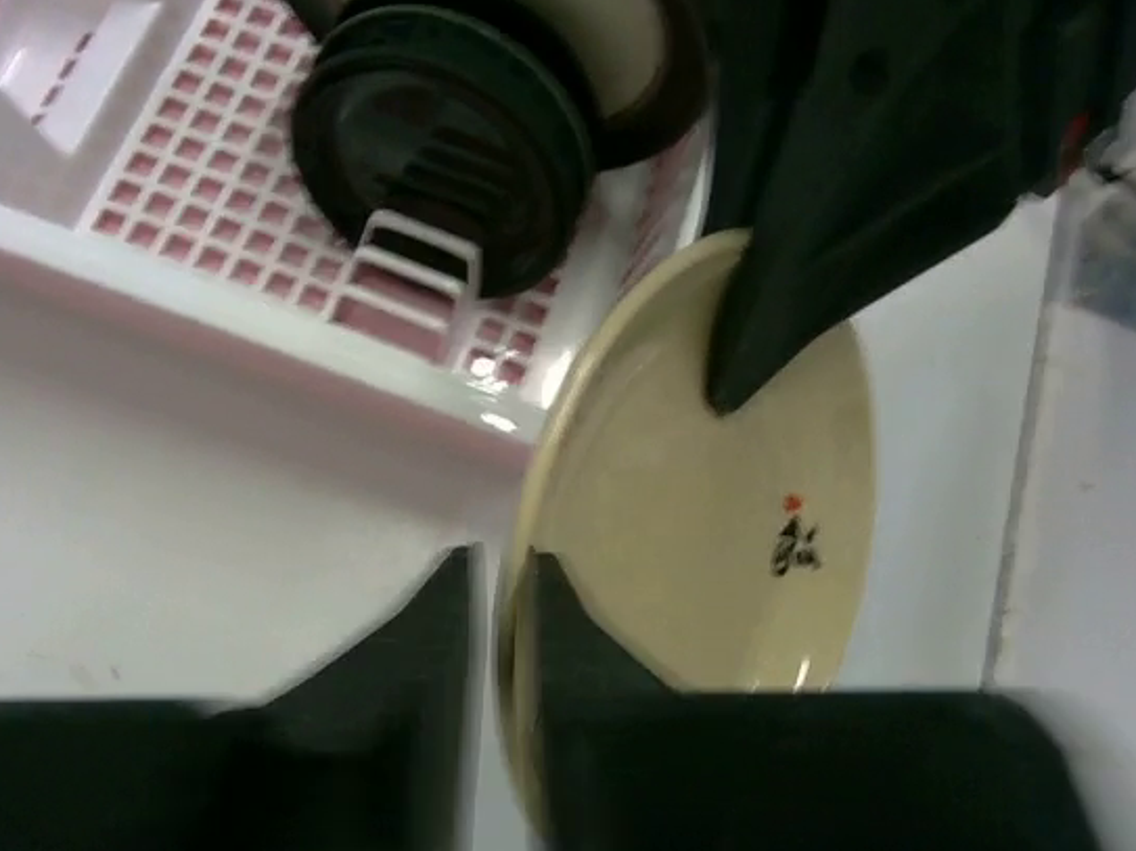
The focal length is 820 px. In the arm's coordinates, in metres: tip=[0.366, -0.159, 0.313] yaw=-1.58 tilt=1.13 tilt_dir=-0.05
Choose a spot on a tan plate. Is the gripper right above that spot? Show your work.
Tan plate: at (712, 540)
Spot straight below the gripper: (479, 649)
Error right in the image ≈ 0.056 m
Error up in the image ≈ 0.016 m
Image right, in the arm's axes = (cos(yaw), sin(yaw)) = (cos(-1.58), sin(-1.58)) = (-0.009, -1.000)
Image up, in the arm's axes = (-sin(yaw), cos(yaw)) = (1.000, -0.009)
Move = error right × image right + error up × image up = 0.056 × (-0.009, -1.000) + 0.016 × (1.000, -0.009) = (0.015, -0.056) m
Goal = tip + move = (0.366, -0.159) + (0.015, -0.056) = (0.381, -0.215) m
Length of the move = √(0.015² + (-0.056)²) = 0.058 m
Lined up (within 0.02 m)? 0.058 ≥ 0.02, so no
